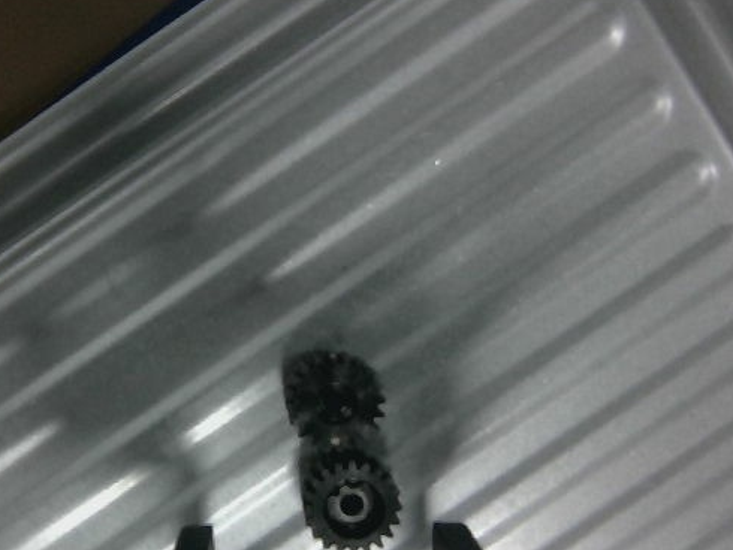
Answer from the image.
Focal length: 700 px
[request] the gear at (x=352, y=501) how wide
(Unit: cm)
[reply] 2.1 centimetres
